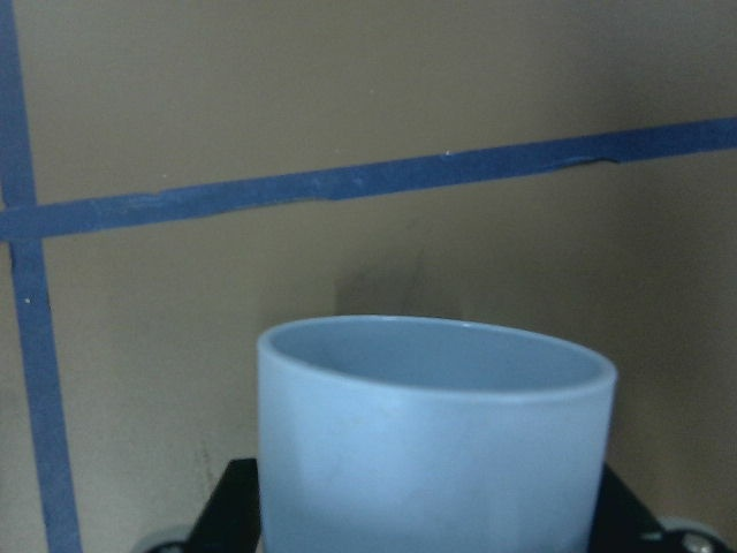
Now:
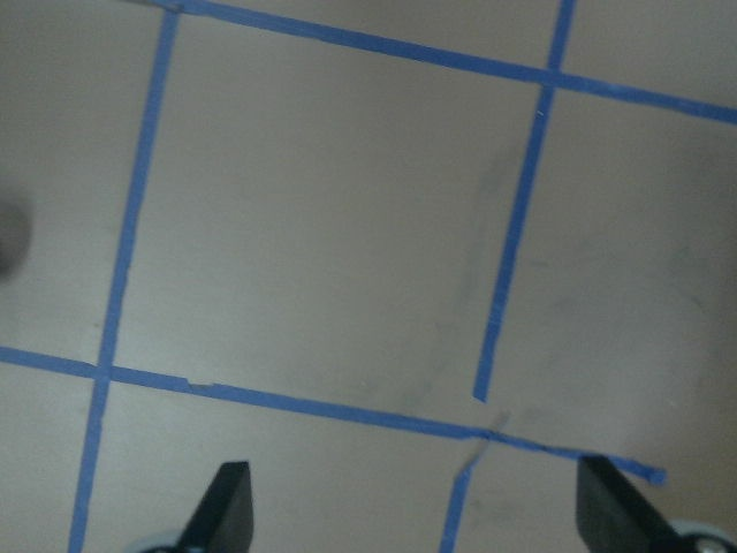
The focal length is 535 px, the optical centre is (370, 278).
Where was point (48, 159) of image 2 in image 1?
out of view
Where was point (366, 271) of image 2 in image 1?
out of view
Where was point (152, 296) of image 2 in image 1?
out of view
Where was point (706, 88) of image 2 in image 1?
[369, 132]
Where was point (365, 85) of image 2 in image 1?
out of view
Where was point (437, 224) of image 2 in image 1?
out of view
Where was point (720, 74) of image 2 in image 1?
[387, 97]
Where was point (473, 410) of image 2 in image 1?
out of view
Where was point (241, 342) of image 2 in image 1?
out of view
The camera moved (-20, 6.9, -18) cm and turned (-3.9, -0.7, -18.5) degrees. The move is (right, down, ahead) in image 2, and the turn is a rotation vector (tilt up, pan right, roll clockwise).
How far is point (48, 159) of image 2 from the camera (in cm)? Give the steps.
In image 1: out of view, so can't triangulate
Estimated depth ≈ 33.6 cm
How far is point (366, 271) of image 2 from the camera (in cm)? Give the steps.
In image 1: out of view, so can't triangulate
Estimated depth ≈ 34.6 cm
